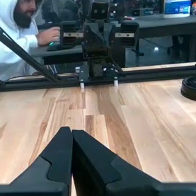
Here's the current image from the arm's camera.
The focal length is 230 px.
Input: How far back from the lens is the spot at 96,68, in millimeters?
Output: Roughly 745 millimeters.
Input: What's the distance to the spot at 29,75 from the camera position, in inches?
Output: Roughly 33.4 inches.
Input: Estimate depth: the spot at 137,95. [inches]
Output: Roughly 25.9 inches.
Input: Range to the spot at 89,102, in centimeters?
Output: Roughly 62.5 centimeters.
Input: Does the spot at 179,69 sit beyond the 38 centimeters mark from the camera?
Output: Yes.
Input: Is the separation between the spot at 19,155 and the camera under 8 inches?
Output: No.
